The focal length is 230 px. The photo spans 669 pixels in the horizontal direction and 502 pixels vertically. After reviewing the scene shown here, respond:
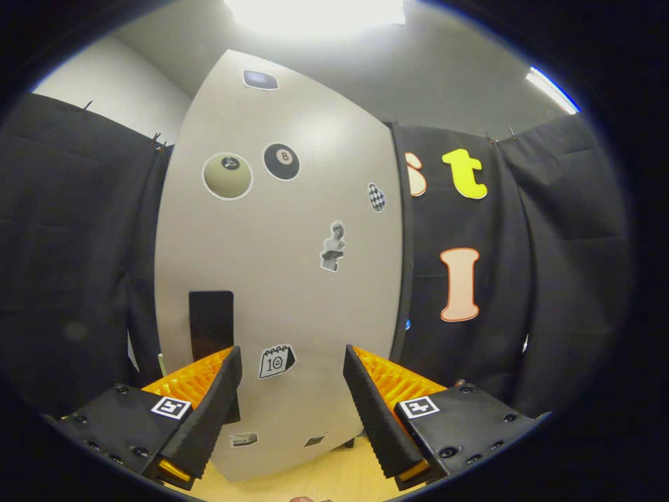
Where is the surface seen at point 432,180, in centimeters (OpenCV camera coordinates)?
(38.1, -30.3, 77.9)

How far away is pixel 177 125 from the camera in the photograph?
114.2 centimetres

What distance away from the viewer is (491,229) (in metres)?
0.73

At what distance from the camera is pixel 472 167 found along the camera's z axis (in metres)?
0.77

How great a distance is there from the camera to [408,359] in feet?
2.31

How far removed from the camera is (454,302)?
715 mm

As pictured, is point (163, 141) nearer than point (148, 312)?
No

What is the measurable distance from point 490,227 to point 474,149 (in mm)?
406

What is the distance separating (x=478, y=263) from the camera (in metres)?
0.72

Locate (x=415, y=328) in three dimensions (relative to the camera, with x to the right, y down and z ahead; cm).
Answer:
(29.0, 29.7, 71.7)

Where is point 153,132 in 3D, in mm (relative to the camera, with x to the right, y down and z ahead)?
(-1104, -913, 921)

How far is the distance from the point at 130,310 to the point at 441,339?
1.25 meters

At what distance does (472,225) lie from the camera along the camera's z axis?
0.74 m

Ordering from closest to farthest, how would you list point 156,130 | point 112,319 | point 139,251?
1. point 112,319
2. point 139,251
3. point 156,130

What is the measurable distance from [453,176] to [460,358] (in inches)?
31.11

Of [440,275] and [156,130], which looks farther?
[156,130]

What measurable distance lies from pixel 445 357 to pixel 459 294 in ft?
0.89

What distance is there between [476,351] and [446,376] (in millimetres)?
159

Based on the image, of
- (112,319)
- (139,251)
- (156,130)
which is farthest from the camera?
(156,130)

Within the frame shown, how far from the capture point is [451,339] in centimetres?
69.7

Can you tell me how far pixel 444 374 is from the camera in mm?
679

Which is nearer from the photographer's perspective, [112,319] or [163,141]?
[112,319]

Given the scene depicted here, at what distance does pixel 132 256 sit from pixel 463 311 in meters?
1.35
